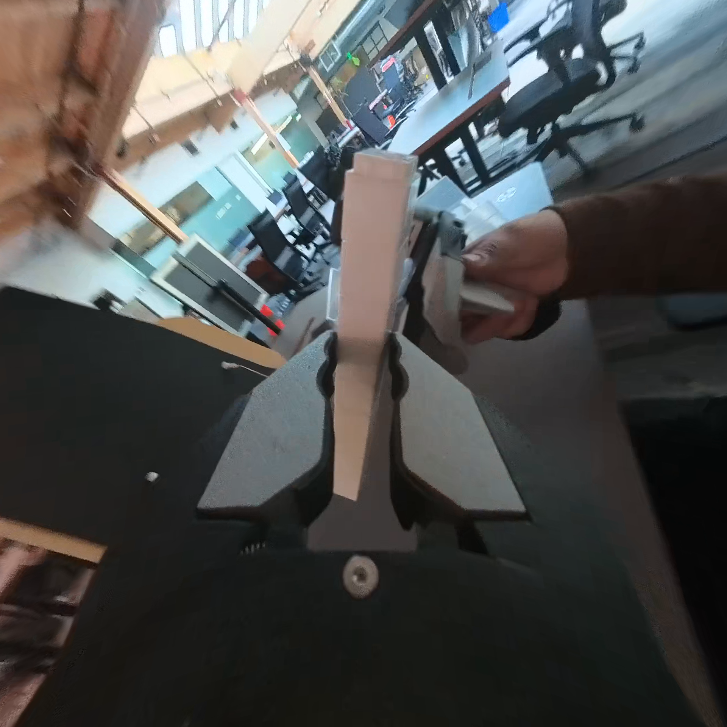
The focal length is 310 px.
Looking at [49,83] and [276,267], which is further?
[49,83]

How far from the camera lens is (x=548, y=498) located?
0.066 metres

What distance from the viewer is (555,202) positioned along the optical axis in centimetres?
175.4

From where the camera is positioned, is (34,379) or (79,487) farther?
(34,379)

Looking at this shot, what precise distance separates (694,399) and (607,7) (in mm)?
2996

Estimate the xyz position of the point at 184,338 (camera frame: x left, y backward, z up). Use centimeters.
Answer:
(29.4, -50.0, 4.1)

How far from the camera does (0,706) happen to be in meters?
2.159

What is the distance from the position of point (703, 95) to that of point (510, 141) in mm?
1326

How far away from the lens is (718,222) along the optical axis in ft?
0.721

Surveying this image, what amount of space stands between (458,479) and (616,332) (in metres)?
1.350

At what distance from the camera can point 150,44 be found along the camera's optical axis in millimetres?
3487

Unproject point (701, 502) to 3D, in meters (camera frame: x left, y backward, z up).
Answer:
(-0.294, -0.265, -0.121)

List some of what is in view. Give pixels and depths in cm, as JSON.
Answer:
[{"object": "white segmented bar", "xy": [370, 275], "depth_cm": 11.0}]

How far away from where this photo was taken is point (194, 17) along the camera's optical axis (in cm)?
461.8

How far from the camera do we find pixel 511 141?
103.80 inches

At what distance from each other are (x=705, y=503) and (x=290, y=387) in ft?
1.234

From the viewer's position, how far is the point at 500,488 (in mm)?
68

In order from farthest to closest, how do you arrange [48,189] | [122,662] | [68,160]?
[48,189], [68,160], [122,662]
